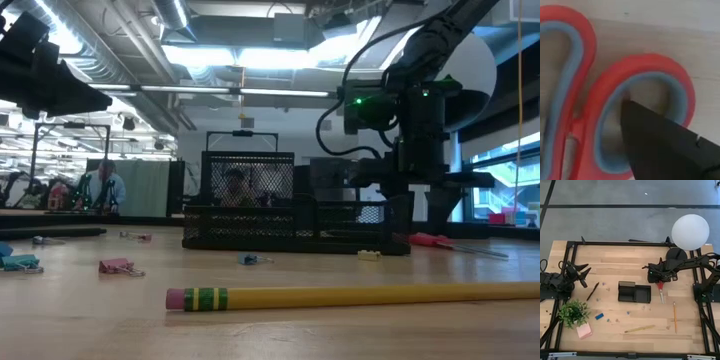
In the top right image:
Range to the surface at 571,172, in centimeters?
11.1
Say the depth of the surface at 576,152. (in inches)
4.3
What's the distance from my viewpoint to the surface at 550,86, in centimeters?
9.6
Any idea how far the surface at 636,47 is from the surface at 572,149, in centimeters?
4.5
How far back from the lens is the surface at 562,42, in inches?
3.6
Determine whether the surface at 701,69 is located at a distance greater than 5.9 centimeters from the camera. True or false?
true
